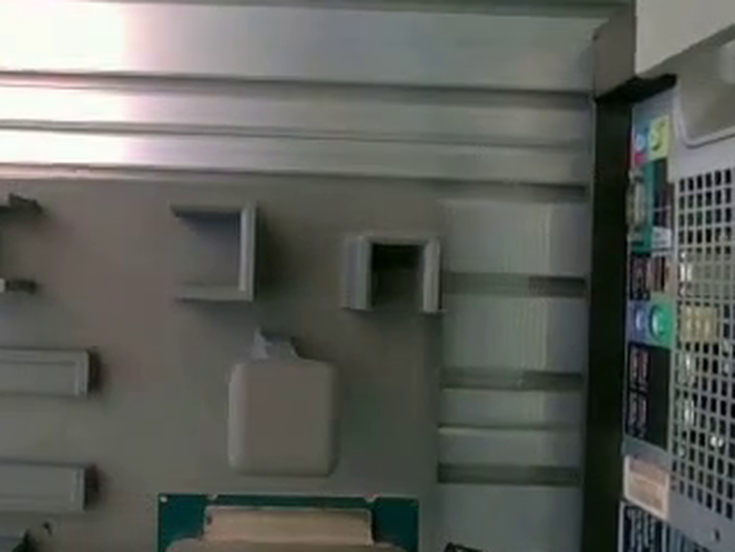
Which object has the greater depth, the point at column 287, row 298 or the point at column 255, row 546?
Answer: The point at column 287, row 298
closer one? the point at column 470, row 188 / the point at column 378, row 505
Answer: The point at column 378, row 505
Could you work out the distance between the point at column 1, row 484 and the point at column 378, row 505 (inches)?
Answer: Roughly 9.4 in
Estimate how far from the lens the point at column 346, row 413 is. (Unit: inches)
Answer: Roughly 15.0 in
